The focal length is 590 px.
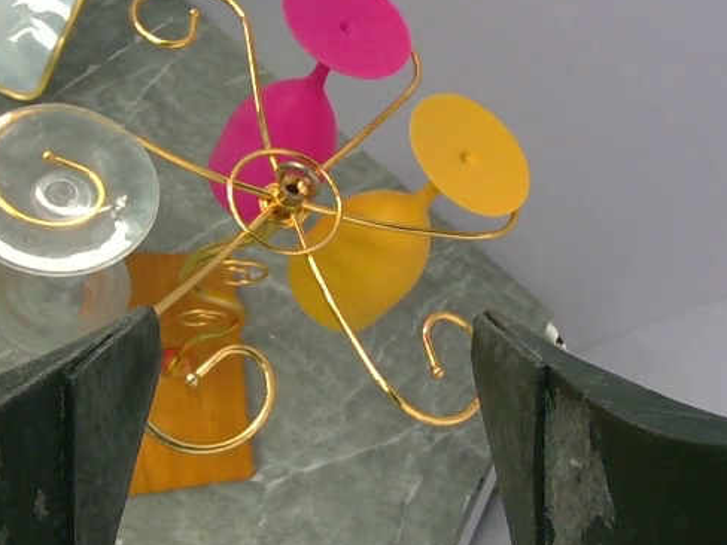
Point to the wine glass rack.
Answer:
[283,188]

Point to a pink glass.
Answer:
[283, 121]

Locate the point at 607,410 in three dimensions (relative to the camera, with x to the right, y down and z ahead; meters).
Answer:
(0.033, 0.019, 0.081)

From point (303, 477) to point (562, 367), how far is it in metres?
0.488

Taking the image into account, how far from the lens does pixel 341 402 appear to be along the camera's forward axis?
59.4cm

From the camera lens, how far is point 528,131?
1.953 ft

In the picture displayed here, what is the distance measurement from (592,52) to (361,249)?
12.06 inches

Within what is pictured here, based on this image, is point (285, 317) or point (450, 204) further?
point (450, 204)

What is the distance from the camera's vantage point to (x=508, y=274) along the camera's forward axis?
75.2cm

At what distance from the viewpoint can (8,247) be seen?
19.4cm

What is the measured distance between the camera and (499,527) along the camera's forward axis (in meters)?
0.619

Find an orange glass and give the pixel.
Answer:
(365,255)

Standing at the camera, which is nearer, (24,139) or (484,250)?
(24,139)

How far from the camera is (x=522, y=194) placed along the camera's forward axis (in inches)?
12.19

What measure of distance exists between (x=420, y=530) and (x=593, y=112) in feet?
1.414

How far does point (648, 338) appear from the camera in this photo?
651 mm

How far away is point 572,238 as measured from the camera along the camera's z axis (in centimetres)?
65.6

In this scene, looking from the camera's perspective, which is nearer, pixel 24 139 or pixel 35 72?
pixel 24 139

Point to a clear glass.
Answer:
(55, 188)

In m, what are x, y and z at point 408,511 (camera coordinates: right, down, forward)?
(0.044, 0.233, 0.582)

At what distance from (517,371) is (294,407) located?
0.478 m
